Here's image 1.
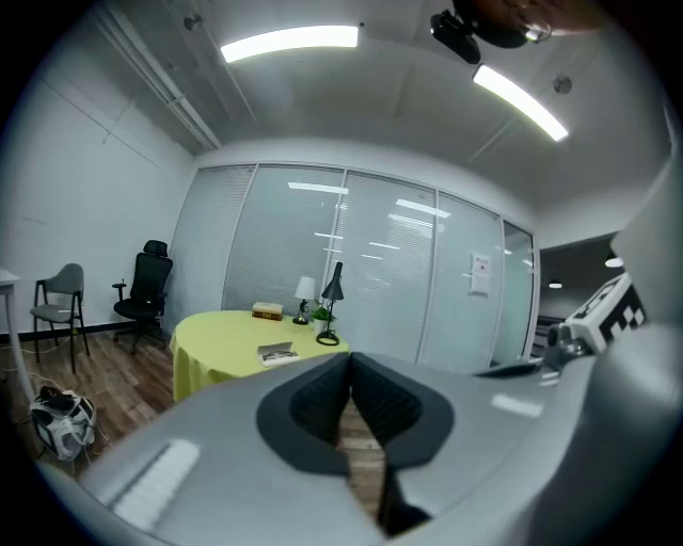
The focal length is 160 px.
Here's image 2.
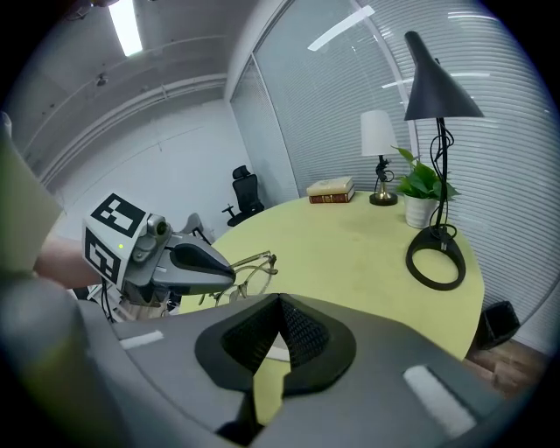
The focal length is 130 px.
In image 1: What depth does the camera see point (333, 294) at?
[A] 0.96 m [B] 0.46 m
[A]
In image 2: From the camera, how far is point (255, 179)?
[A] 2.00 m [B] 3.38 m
[A]
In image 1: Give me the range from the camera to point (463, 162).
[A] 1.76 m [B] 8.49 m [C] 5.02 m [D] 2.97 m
[A]
